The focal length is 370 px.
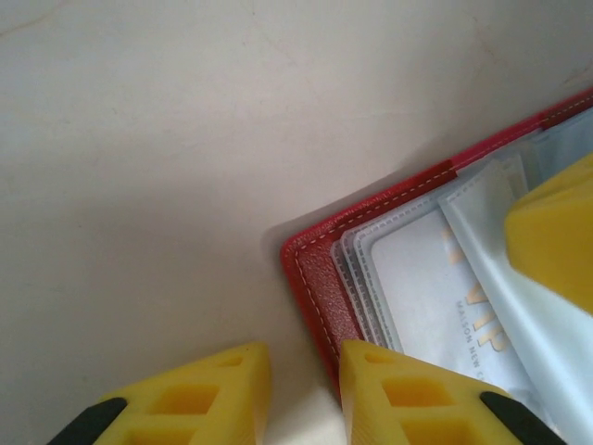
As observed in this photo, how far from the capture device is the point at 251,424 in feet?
0.232

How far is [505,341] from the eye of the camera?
0.390ft

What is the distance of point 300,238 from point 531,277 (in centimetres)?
5.7

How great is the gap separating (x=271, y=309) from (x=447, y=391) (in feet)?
0.148

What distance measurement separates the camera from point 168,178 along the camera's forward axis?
0.082 meters

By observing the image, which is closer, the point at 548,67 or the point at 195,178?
the point at 195,178

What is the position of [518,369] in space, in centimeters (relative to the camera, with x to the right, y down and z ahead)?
(7.7, 5.1, 12.6)

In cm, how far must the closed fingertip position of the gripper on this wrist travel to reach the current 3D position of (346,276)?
2.4

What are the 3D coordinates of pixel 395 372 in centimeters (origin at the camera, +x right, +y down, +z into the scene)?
(1.9, 2.9, 7.1)

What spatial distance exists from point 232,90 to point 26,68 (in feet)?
0.133

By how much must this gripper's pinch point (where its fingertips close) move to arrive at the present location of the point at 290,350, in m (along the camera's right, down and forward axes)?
(-0.003, -0.001, 0.002)

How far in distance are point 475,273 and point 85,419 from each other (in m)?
0.103

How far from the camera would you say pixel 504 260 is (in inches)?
4.16

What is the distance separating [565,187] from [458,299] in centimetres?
4.3

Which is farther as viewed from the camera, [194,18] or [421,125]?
[421,125]

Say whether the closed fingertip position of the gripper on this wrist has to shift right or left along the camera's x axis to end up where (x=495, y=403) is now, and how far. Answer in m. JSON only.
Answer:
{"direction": "right", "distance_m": 0.031}

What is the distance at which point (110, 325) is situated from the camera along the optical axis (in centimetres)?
8.0

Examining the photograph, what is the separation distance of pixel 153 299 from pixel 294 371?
4.1 centimetres

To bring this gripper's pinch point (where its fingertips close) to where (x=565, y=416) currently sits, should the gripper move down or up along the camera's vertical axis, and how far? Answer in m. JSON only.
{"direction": "down", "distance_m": 0.033}

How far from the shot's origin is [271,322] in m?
0.093

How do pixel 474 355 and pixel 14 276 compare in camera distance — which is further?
pixel 474 355

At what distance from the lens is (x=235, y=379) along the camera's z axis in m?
0.070

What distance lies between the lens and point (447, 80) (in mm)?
109

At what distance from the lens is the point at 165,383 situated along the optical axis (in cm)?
6.9

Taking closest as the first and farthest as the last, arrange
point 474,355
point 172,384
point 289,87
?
point 172,384 < point 289,87 < point 474,355

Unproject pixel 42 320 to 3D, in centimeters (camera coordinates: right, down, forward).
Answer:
(-5.3, 2.0, 7.5)

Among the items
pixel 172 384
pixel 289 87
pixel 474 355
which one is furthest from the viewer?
pixel 474 355
